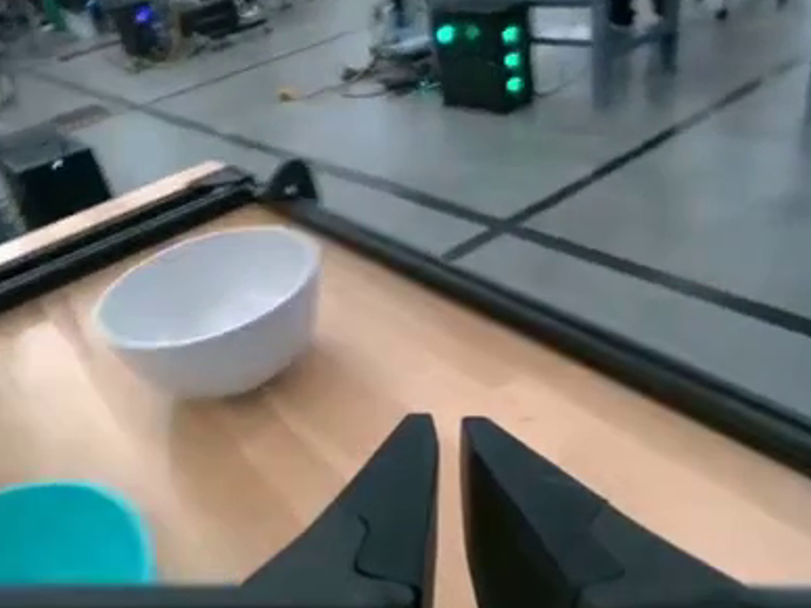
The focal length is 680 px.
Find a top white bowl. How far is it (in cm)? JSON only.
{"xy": [207, 312], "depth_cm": 52.9}
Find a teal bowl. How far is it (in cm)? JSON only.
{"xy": [49, 531], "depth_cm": 31.0}
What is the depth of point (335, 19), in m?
5.252
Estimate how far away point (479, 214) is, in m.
2.576
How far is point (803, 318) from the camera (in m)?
1.777
